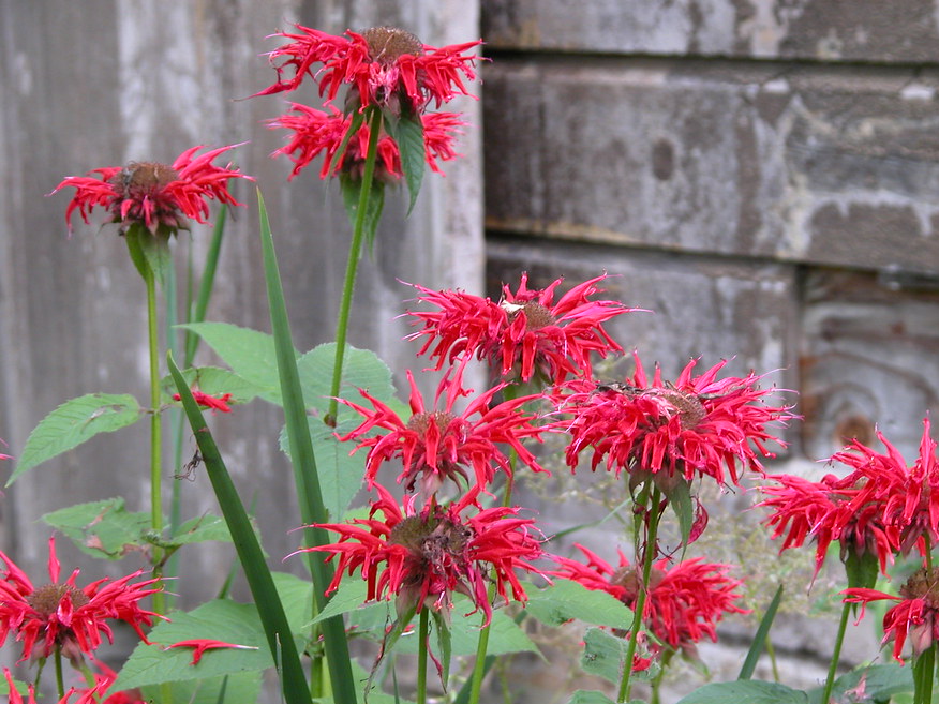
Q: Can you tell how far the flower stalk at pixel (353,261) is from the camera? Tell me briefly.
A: 26.8 inches, roughly.
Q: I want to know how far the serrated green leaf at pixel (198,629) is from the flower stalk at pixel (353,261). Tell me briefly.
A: approx 5.6 inches
